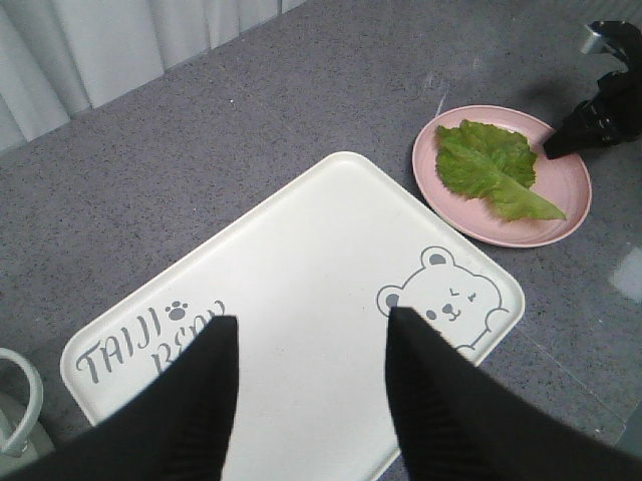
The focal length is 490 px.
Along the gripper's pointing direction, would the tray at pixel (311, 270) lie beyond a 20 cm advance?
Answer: Yes.
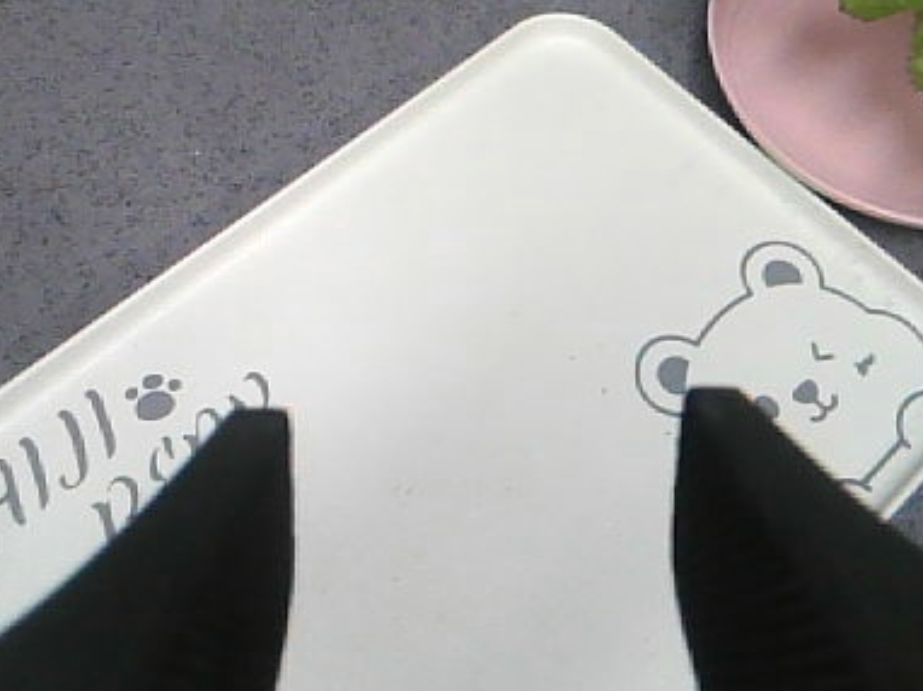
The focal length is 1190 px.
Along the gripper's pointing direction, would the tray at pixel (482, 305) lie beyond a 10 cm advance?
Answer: Yes.
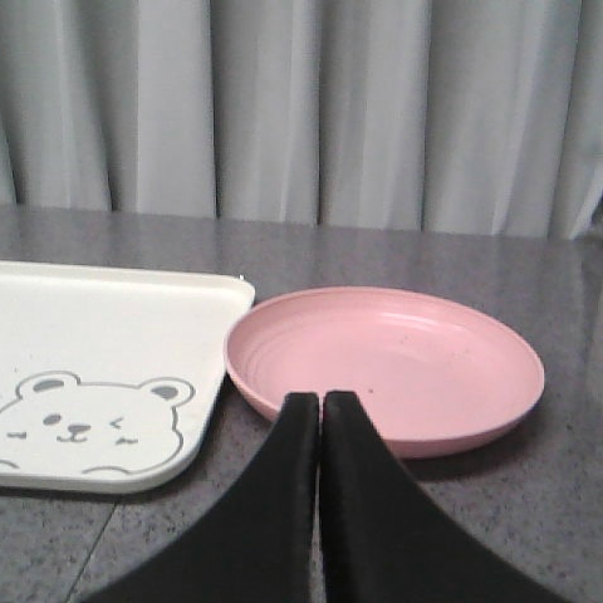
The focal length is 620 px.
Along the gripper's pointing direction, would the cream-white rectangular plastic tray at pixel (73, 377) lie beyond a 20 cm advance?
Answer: Yes.
